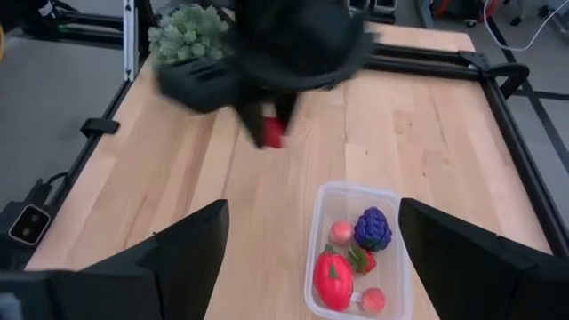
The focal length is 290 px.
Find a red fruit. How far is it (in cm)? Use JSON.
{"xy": [332, 279], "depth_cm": 33.5}
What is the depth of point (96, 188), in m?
0.44
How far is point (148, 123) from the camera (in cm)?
51.2
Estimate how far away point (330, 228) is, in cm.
41.6
